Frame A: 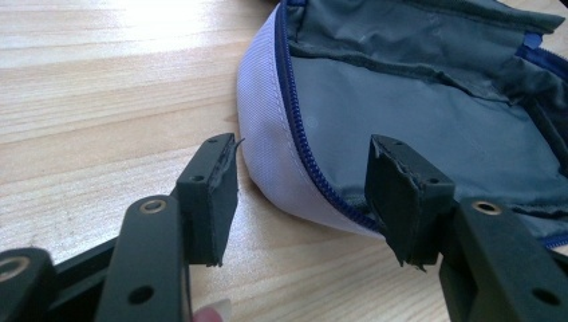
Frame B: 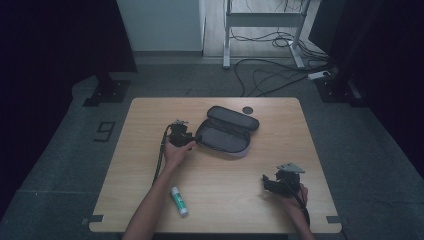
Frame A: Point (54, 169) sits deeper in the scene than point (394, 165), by 23 mm.
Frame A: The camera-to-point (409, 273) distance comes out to 133 mm.
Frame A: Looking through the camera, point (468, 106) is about 187 mm away.
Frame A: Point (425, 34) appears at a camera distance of 178 mm.
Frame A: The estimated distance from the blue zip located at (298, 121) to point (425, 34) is 140 mm.
